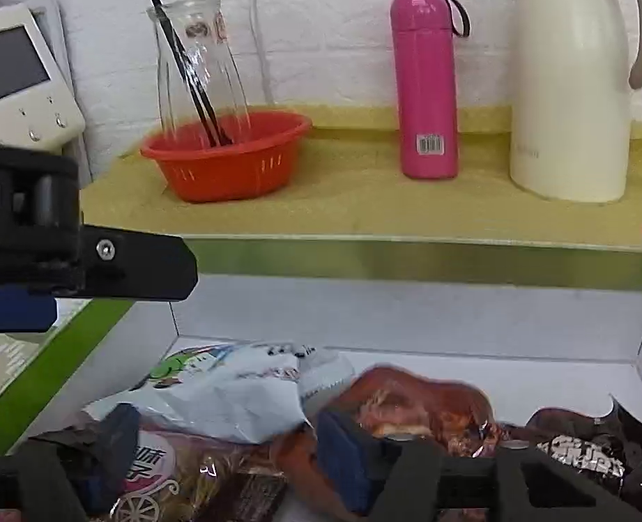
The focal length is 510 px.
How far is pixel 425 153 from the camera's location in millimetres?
534

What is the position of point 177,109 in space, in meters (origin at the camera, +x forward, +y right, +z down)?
(0.521, -0.148, -0.163)

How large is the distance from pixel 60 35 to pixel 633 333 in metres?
0.753

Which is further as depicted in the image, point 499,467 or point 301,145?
point 301,145

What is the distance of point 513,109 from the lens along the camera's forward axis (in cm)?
50.4

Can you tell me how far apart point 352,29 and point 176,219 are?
11.96 inches

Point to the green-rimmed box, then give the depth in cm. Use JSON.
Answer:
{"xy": [437, 254], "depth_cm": 25.2}

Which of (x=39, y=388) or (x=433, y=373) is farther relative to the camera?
(x=433, y=373)

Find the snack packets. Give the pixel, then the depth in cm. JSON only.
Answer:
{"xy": [228, 403], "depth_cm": 19.4}

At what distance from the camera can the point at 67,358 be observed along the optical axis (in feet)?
0.662

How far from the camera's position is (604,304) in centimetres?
24.4

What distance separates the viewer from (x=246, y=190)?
515mm

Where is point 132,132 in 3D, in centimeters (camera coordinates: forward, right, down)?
(69.3, -26.4, -18.8)

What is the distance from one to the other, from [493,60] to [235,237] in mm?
428

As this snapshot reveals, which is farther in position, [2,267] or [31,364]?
[31,364]

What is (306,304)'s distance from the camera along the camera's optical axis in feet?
0.917

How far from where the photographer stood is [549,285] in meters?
0.246

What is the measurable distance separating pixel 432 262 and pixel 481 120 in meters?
0.376

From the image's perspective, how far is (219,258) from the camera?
10.91 inches
